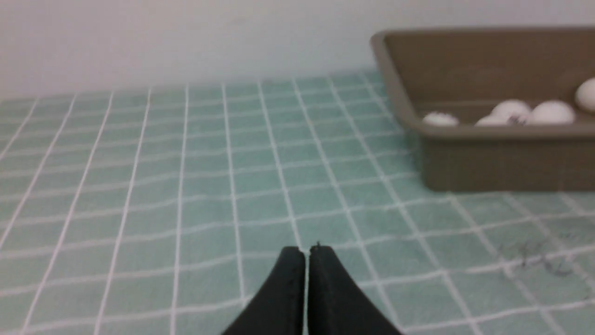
A straight line from the point at (489, 131) to the bin at pixel (493, 158) would be 0.041 m long.
A straight line from the point at (221, 159) to the point at (273, 101) would be 0.132 m long.
A straight line from the point at (411, 80) to the point at (488, 285) would be 0.265 m long.
A straight line from the point at (534, 147) to the point at (410, 113) would be 0.095 m long.
For the point at (489, 131) versus the point at (273, 101), the deeper object is the point at (273, 101).
